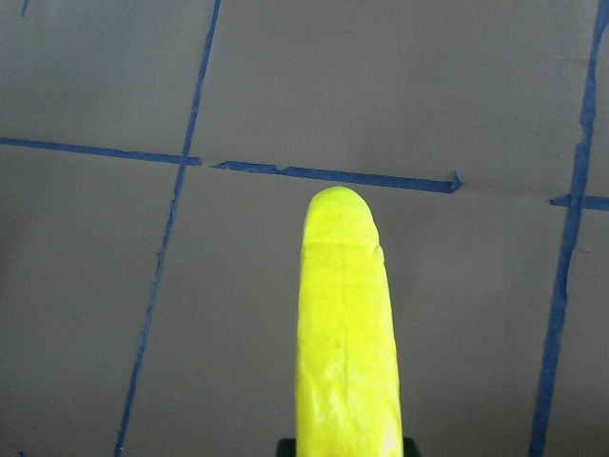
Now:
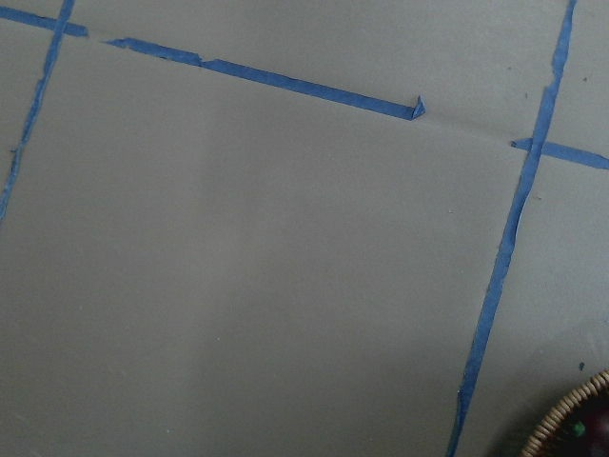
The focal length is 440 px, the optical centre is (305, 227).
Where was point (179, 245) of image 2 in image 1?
[271, 317]
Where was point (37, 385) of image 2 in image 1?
[178, 433]
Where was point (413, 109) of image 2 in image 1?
[451, 183]
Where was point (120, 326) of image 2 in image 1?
[233, 385]
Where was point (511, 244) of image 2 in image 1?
[563, 298]
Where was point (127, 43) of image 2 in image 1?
[227, 165]
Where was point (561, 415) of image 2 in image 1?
out of view
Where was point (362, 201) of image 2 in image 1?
[414, 268]
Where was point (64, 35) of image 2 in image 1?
[186, 166]
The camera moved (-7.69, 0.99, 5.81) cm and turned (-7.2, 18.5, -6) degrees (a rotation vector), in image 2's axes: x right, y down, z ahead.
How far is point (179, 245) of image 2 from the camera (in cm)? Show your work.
Same point in image 1: (271, 317)
Lens distortion: small
Without the rotation = (271, 317) rotated by (7.2, -18.5, 6) degrees = (114, 253)
Disparity in x = 114 - 179 = -65 px
Pixels from centre = 114 - 305 = -191 px
Depth = (focal length * move right - pixels from centre * move ahead) / disparity = (440 * (-7.69) - (-191) * 5.81) / (-65) = (-3383.6 - (-1109.71)) / (-65) = -2273.89 / (-65) = 35.0 cm
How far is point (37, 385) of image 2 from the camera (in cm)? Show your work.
Same point in image 1: (178, 433)
Lens distortion: small
Without the rotation = (178, 433) rotated by (7.2, -18.5, 6) degrees = (-8, 373)
Disparity in x = -8 - 37 = -45 px
Pixels from centre = -8 - 305 = -313 px
Depth = (focal length * move right - pixels from centre * move ahead) / disparity = (440 * (-7.69) - (-313) * 5.81) / (-45) = (-3383.6 - (-1818.53)) / (-45) = -1565.07 / (-45) = 34.8 cm
